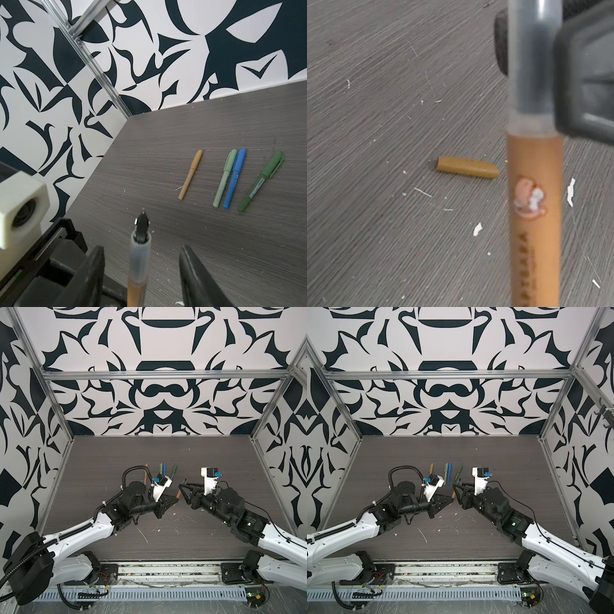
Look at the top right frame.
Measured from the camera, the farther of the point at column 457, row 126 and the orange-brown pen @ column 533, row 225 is the point at column 457, row 126.
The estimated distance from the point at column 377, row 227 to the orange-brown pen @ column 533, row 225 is two hundred sixty-six millimetres.
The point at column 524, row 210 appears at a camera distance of seventy-eight millimetres.
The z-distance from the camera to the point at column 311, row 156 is three hundred fifty-six millimetres.
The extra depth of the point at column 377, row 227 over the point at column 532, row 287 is two hundred forty-eight millimetres.
